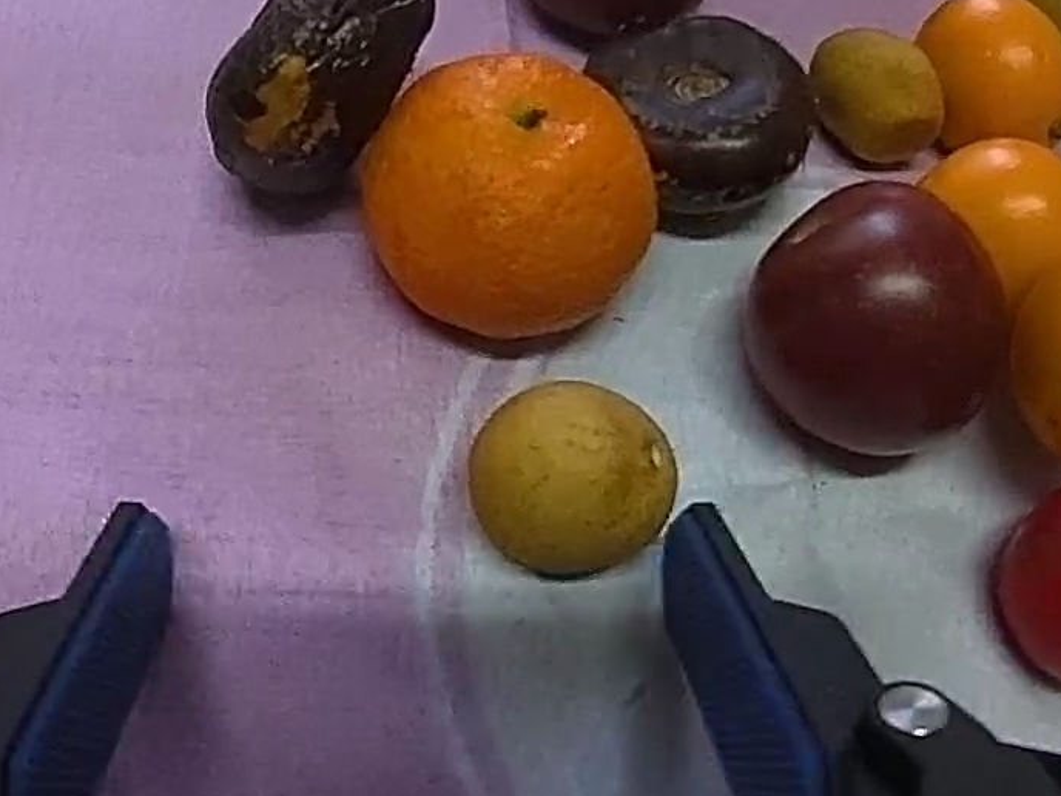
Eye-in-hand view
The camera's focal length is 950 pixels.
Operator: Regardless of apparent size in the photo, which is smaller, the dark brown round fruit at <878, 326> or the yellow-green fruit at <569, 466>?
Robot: yellow-green fruit
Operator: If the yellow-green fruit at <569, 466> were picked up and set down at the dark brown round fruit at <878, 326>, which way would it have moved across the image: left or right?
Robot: right
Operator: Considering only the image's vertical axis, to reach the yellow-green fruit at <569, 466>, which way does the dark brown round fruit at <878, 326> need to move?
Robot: down
